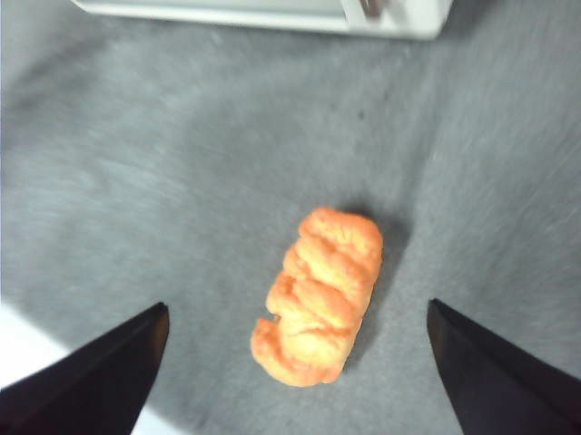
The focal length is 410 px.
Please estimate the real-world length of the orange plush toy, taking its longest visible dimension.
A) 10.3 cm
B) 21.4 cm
A
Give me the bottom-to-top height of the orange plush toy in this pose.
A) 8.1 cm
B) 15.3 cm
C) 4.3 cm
C
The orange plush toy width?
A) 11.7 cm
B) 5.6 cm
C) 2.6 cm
B
